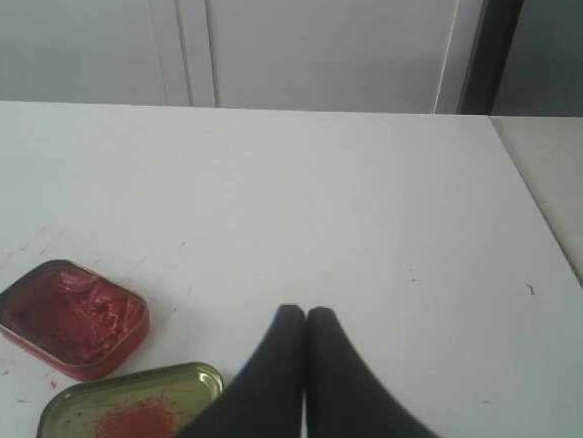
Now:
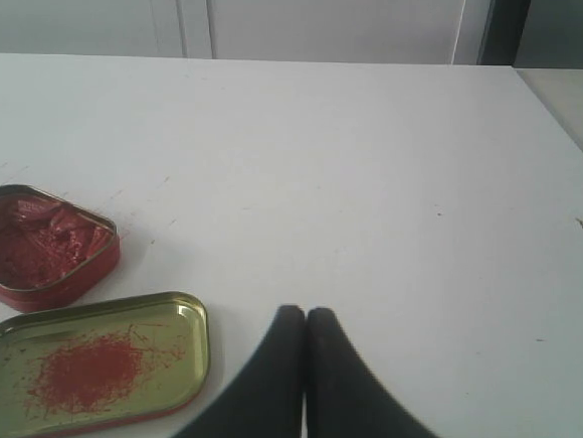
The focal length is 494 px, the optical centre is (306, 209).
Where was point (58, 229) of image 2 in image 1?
[97, 301]
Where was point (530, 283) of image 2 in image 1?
[483, 348]
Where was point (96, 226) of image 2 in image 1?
[129, 297]
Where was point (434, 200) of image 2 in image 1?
[410, 265]
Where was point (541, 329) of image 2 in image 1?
[488, 392]
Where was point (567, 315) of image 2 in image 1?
[510, 379]
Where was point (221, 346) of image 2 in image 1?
hidden
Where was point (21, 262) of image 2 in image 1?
[69, 332]
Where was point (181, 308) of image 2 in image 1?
[202, 375]
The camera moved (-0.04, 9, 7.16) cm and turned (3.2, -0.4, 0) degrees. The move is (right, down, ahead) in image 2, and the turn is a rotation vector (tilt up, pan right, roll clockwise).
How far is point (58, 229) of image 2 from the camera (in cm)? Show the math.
In image 1: (97, 301)
Lens distortion: small
Without the rotation = (97, 301) rotated by (-3.2, 0.4, 0) degrees = (99, 330)
Parallax in y = 330 - 229 = 101 px
Pixels from centre = 330 - 209 = 121 px
Depth = (focal length * move down - pixels from centre * move ahead) / parallax = (494 * 9 - 121 * 7.16) / 101 = (4446 - 866.36) / 101 = 3579.64 / 101 = 35.4 cm
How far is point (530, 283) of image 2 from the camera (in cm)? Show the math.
In image 1: (483, 348)
Lens distortion: small
Without the rotation = (483, 348) rotated by (-3.2, 0.4, 0) degrees = (490, 379)
Parallax in y = 379 - 283 = 96 px
Pixels from centre = 379 - 209 = 170 px
Depth = (focal length * move down - pixels from centre * move ahead) / parallax = (494 * 9 - 170 * 7.16) / 96 = (4446 - 1217.2) / 96 = 3228.8 / 96 = 33.6 cm
